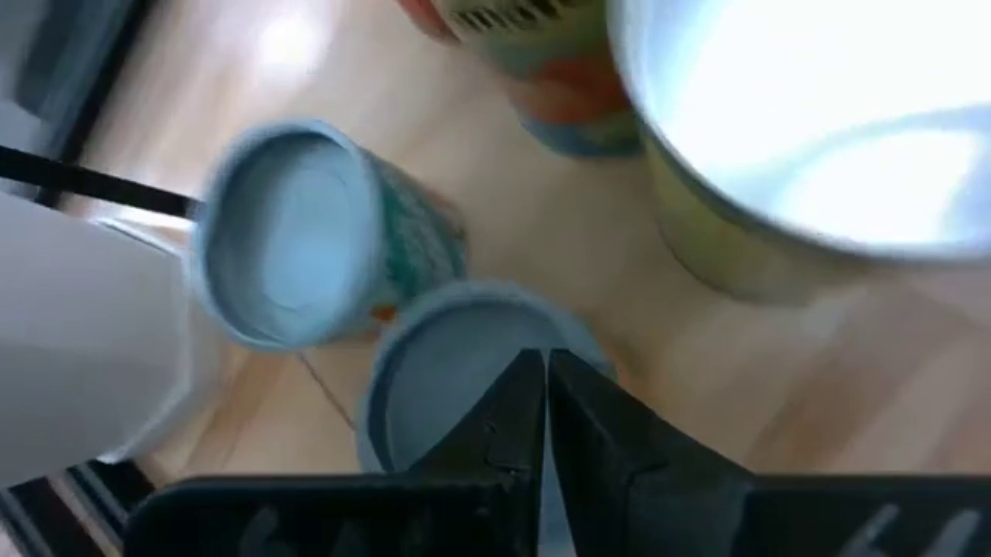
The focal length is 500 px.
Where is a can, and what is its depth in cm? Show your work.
Location: (329, 239)
Endpoints: (257, 347), (382, 160)
Span in the image = √((382 − 257)² + (347 − 160)²) = 225 px
Physical span ≈ 6.5 cm
Distance from the camera = focal length × physical span ÷ span in the image = 500 × 6.5 ÷ 225 = 14.4 cm
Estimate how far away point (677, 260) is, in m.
0.208
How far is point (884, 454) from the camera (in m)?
0.180
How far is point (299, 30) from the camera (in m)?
0.287
